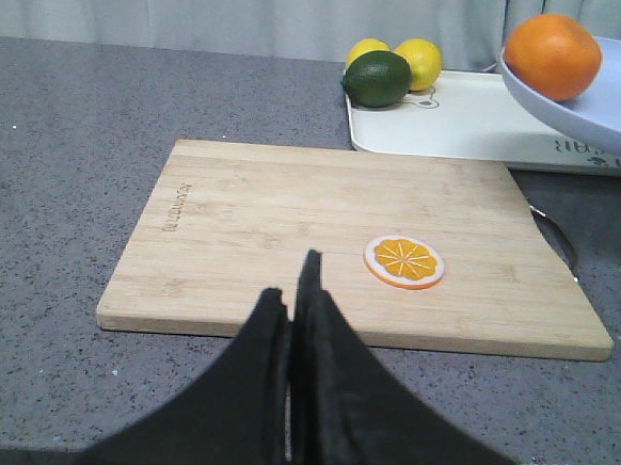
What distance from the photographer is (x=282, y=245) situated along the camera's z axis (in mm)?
395

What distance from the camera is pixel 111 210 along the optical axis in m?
0.442

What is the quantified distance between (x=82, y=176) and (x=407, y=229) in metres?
0.299

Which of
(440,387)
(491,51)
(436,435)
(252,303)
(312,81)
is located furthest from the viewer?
(491,51)

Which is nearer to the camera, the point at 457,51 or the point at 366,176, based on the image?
the point at 366,176

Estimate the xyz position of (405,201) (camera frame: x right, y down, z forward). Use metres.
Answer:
(0.083, -0.028, 0.458)

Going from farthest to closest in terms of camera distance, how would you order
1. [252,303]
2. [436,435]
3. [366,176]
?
[366,176] → [252,303] → [436,435]

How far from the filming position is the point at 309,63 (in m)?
0.783

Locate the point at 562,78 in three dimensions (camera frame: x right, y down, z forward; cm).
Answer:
(19.8, -12.1, 41.3)

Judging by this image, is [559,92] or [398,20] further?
[398,20]

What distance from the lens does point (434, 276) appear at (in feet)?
1.226

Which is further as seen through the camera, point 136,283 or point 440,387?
point 136,283

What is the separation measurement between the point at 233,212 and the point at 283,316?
32.0 cm

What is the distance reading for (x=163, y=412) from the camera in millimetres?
70

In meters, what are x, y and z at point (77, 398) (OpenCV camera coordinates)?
(-0.131, 0.093, 0.298)

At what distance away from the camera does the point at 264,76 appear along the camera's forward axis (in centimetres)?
72.4

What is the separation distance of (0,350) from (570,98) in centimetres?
45.8

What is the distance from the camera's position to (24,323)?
338 millimetres

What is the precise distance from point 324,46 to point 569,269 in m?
0.512

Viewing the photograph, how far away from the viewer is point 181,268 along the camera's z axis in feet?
1.204

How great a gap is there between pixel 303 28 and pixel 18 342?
0.603 m

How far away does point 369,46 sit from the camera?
68.4 centimetres

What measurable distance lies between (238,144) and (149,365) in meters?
0.262
